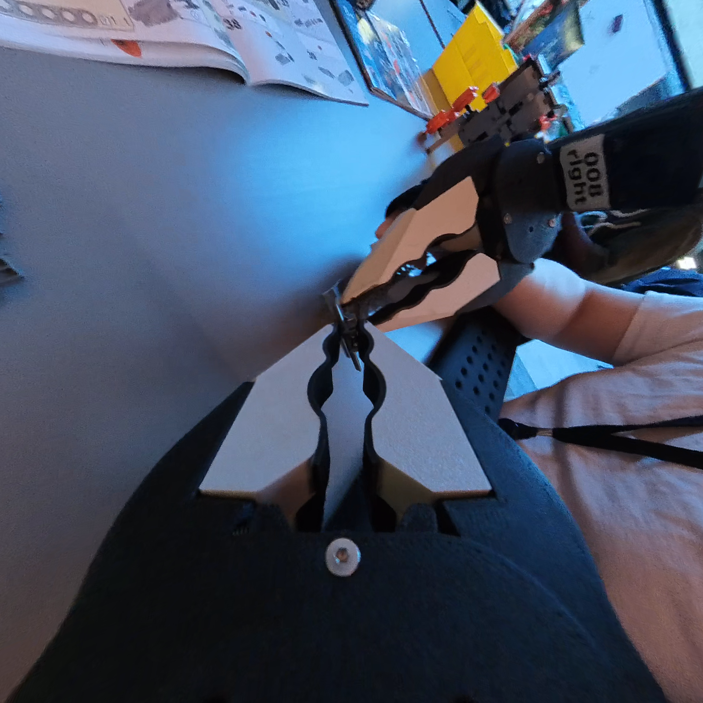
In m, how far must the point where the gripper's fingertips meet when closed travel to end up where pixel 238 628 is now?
0.124

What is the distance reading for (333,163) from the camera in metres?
0.272

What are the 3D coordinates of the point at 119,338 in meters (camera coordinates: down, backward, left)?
(-0.006, -0.129, 0.101)

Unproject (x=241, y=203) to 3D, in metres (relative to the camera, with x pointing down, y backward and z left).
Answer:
(-0.097, -0.192, 0.071)

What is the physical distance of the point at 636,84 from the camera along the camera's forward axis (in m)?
2.620

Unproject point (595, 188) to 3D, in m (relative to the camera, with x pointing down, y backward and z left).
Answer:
(-0.092, -0.167, -0.138)

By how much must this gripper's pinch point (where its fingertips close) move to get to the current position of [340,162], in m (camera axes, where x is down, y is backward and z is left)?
(-0.165, -0.127, 0.010)

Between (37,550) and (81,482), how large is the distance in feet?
0.071

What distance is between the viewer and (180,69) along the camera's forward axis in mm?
189

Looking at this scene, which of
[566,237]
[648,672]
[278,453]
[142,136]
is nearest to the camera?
[648,672]

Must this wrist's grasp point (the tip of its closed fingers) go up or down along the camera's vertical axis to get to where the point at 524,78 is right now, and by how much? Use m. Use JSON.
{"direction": "up", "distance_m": 0.316}

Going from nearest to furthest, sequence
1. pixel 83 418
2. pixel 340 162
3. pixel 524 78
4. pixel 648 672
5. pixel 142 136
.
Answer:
pixel 648 672, pixel 83 418, pixel 142 136, pixel 340 162, pixel 524 78

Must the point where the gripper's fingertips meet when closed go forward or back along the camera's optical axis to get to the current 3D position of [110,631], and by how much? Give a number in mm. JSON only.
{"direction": "back", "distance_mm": 110}

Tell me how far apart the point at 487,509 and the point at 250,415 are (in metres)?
0.063

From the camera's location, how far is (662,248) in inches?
33.89

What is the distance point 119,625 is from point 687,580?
0.350m

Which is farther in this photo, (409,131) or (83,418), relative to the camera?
(409,131)

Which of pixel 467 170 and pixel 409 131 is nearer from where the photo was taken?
pixel 467 170

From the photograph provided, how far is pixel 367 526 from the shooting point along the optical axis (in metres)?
0.165

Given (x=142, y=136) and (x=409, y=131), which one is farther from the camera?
(x=409, y=131)

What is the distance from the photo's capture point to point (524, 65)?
361 mm

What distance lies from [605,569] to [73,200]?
1.410 feet

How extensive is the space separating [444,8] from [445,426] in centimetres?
130.7

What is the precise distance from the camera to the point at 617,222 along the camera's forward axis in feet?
3.068

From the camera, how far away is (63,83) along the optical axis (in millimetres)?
142

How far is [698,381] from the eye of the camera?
303 mm

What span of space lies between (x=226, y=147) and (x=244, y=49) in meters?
0.100
